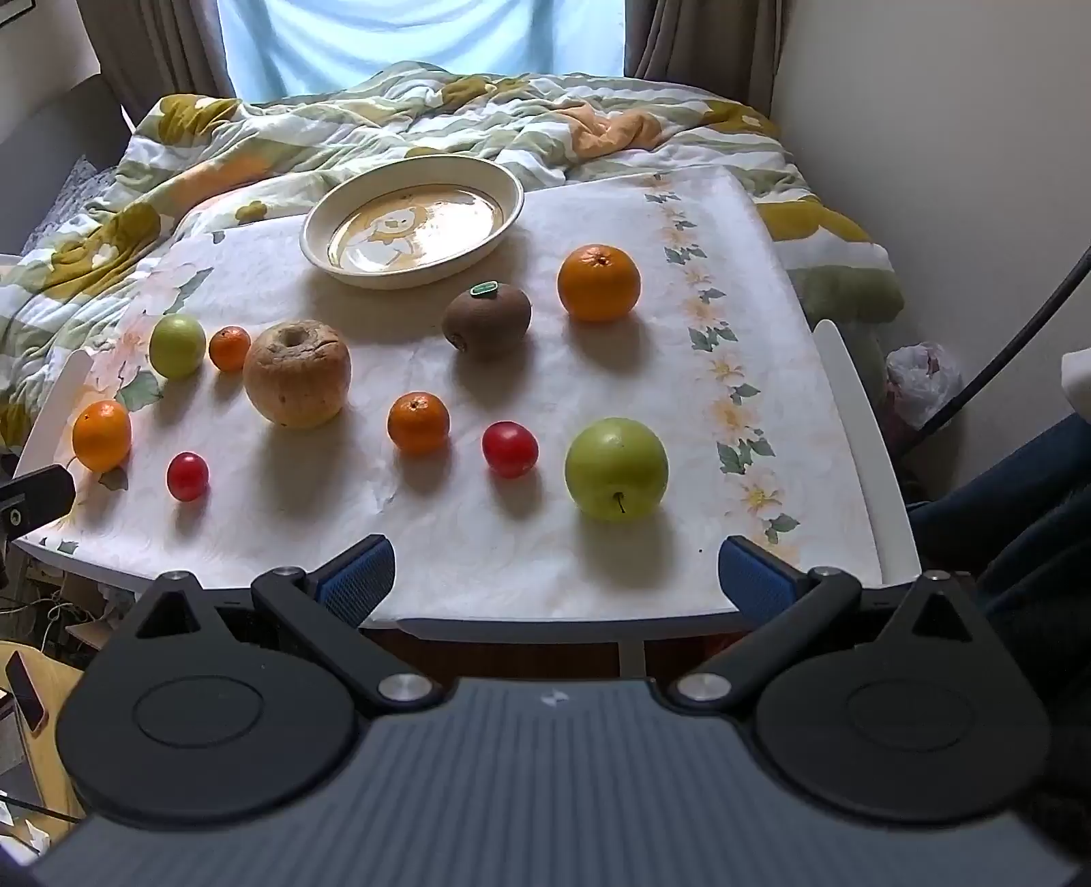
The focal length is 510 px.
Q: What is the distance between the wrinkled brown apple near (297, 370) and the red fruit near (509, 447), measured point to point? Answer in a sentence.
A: The actual distance between the wrinkled brown apple near (297, 370) and the red fruit near (509, 447) is close to 129 mm.
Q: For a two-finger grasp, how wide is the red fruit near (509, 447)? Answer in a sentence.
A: The real-world width of the red fruit near (509, 447) is close to 32 mm.
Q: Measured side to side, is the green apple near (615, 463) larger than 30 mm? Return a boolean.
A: true
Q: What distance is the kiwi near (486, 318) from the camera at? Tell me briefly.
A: The kiwi near (486, 318) is at a depth of 308 mm.
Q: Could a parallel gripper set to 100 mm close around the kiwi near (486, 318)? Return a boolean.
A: true
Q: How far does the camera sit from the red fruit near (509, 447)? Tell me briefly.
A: The red fruit near (509, 447) sits 272 mm from the camera.
